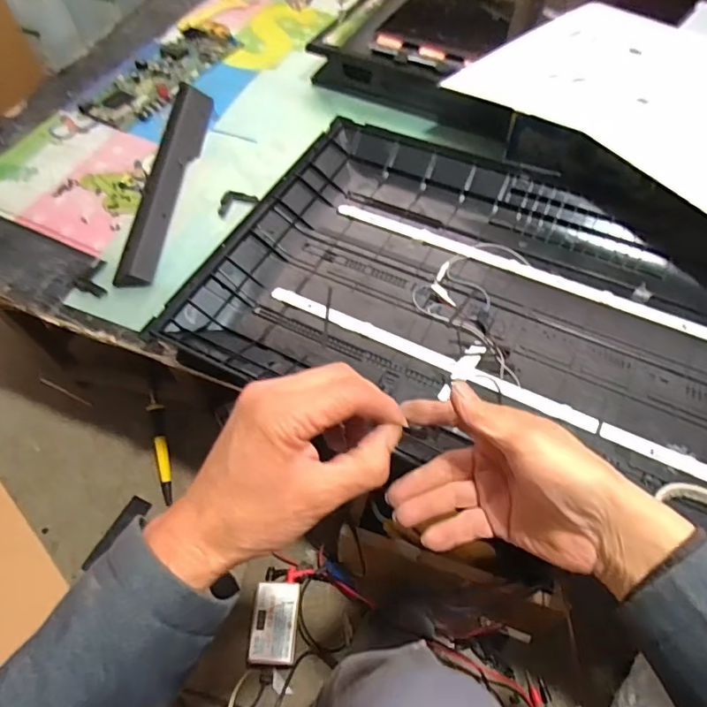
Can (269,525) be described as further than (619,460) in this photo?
No

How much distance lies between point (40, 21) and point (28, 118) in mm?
569

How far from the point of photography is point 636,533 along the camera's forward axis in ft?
0.922

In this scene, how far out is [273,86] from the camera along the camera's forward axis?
83.8 centimetres

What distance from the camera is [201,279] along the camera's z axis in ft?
1.905

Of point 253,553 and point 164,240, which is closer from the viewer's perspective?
point 253,553

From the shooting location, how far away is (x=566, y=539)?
1.000 ft

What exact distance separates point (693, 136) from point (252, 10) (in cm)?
77.6

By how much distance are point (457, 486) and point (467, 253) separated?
34.2 centimetres

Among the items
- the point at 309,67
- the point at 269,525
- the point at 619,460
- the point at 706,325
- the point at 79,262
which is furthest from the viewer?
the point at 309,67

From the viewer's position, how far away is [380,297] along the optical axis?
1.953 ft

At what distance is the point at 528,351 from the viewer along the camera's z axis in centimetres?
54.7

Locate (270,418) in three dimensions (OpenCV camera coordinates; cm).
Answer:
(-4.1, 3.2, 25.5)

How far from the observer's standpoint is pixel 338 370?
287 mm

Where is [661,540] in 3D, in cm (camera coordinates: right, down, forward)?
(16.6, 10.0, 27.6)

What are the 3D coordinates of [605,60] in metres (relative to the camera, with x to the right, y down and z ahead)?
(0.349, -0.406, 0.711)

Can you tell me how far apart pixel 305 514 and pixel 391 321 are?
34.1 centimetres

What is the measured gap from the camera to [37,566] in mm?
498

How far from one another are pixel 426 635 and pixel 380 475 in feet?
1.580

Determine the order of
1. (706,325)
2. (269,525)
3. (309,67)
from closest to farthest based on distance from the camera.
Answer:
(269,525) < (706,325) < (309,67)

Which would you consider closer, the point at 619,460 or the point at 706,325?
the point at 619,460

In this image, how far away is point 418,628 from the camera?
64.2 centimetres

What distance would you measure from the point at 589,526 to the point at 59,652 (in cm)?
28.1
